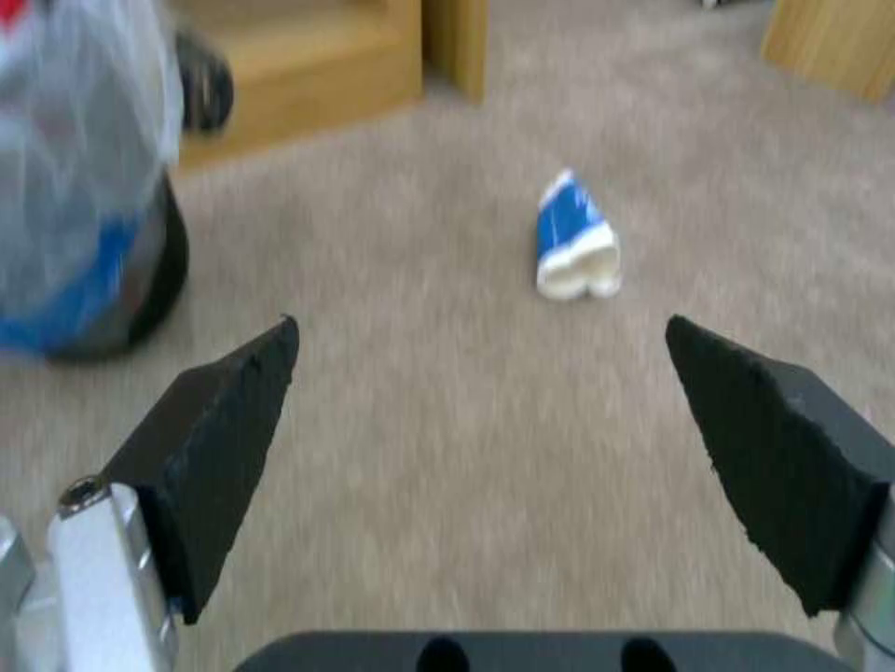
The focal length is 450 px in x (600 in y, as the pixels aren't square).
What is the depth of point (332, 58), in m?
0.717
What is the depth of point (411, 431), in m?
0.465
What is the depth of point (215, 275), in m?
0.589
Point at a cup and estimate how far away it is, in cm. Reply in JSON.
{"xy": [572, 238], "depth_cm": 52.4}
